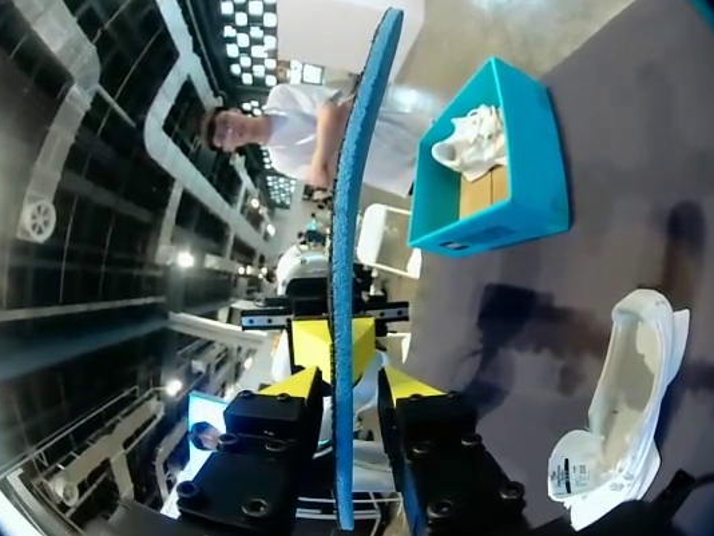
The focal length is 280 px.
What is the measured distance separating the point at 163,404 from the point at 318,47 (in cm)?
843.5

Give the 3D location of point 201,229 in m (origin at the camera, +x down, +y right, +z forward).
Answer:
(-0.932, -3.769, 6.037)

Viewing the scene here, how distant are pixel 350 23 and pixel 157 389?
27.521 feet

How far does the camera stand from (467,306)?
0.613 meters

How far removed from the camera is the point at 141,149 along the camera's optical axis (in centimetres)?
354.0

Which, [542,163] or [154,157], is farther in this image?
[154,157]

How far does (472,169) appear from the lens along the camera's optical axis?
582 mm

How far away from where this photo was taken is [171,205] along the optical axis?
16.063 feet

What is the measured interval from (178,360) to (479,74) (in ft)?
23.423

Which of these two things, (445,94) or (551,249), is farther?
(445,94)

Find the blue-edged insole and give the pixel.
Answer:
[352, 202]

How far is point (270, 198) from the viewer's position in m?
6.808

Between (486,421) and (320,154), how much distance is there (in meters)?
1.044

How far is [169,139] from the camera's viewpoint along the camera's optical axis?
13.639 feet

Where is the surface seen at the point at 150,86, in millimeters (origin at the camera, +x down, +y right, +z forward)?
(-3127, -3545, 3081)

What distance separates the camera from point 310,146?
109.4 cm

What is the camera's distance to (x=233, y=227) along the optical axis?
6.737 meters

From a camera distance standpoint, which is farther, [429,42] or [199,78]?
[199,78]
